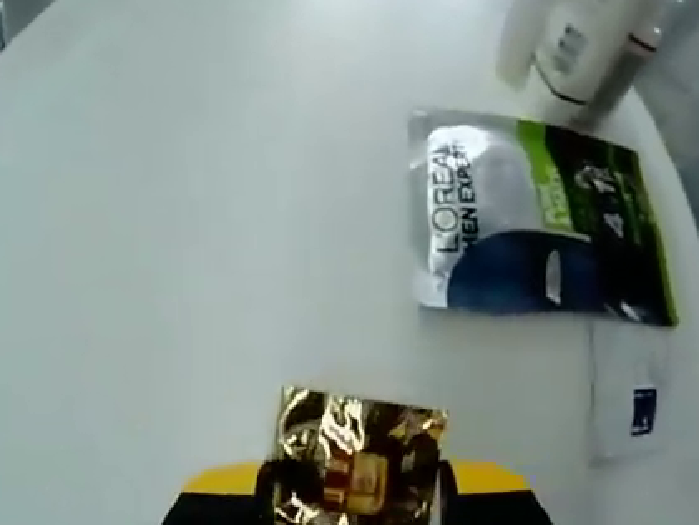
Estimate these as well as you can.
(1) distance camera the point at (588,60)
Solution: Depth: 12.2 cm.
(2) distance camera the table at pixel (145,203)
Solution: Depth: 16.1 cm.
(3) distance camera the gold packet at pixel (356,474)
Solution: Depth: 10.9 cm.
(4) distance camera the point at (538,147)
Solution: Depth: 16.8 cm.
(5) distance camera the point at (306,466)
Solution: Depth: 11.1 cm.
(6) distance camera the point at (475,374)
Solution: Depth: 12.6 cm.
